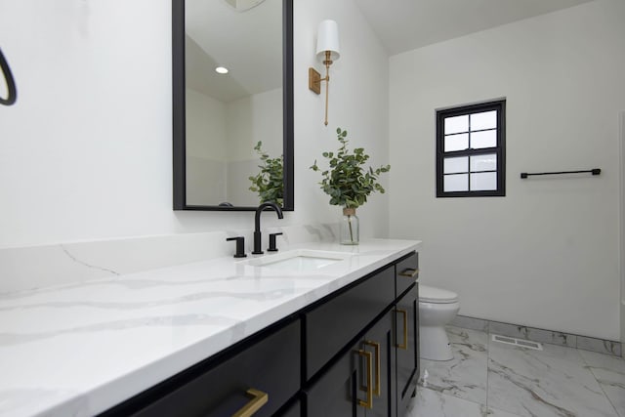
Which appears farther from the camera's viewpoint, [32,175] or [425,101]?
[425,101]

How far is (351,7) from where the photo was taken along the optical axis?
2.24 metres

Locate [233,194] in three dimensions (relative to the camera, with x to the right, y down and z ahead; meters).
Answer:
(-0.32, -0.06, 1.23)

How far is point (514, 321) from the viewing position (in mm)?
2445

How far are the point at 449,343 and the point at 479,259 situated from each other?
0.76m

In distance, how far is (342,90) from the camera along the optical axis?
2107 mm

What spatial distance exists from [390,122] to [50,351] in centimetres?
302

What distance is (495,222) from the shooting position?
253 centimetres

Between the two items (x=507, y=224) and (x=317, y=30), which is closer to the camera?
(x=317, y=30)

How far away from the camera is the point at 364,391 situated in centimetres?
91

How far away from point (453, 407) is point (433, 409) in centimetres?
11

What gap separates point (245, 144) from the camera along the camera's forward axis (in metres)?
1.28

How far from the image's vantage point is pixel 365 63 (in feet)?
8.15

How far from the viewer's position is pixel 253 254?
1188 millimetres

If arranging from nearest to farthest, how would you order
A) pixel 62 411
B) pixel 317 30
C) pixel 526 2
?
pixel 62 411, pixel 317 30, pixel 526 2

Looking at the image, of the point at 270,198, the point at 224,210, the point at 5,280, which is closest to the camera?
the point at 5,280

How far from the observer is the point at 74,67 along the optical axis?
0.76 m

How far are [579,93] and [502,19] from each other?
32.3 inches

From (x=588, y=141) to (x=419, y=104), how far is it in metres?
1.29

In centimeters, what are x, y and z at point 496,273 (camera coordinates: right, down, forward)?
(153, 54, 252)

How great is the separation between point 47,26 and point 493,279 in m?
2.98

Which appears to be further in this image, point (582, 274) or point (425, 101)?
point (425, 101)

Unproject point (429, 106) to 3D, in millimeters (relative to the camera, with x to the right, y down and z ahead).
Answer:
(1078, -939, 2811)
